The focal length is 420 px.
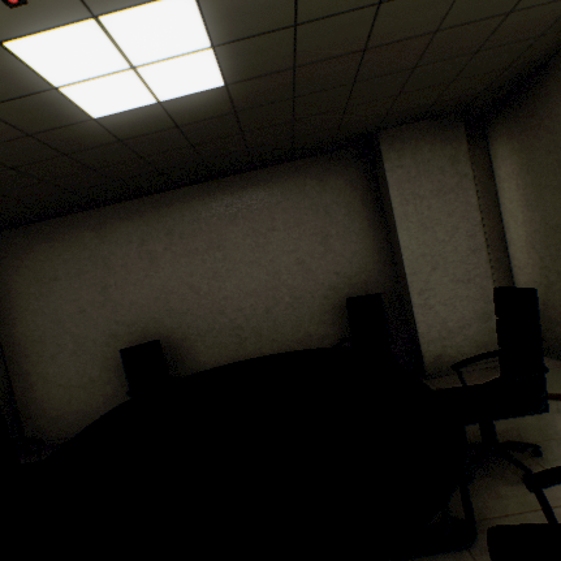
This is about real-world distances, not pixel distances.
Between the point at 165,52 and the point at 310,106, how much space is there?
63.4 inches

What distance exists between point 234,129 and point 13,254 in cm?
372

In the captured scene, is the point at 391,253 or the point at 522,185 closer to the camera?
the point at 522,185

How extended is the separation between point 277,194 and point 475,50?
2639 millimetres

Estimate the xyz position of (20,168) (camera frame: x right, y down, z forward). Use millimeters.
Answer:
(-2290, -975, 3650)

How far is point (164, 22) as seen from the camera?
2.25 m

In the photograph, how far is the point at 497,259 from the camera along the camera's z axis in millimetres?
5409

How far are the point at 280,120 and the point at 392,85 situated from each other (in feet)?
3.34

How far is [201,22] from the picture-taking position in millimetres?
2317

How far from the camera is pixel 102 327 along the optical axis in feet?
18.1

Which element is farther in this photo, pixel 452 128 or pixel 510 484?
pixel 452 128

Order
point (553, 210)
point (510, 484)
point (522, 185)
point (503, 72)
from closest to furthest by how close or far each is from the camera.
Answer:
point (510, 484)
point (503, 72)
point (553, 210)
point (522, 185)

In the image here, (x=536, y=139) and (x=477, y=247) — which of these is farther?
(x=477, y=247)

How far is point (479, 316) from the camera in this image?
5020 millimetres

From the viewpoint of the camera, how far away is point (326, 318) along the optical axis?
5461mm

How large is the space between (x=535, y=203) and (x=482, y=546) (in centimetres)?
376

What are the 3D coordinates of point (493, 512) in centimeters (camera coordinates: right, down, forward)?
(122, 133, 235)

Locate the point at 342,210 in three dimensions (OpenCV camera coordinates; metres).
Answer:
(0.79, -0.89, 5.45)

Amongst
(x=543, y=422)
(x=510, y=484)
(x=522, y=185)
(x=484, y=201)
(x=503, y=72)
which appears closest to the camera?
(x=510, y=484)

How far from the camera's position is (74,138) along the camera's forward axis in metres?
3.33

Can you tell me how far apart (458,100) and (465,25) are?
170 cm

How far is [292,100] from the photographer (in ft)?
11.8

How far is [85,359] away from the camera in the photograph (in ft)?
18.2
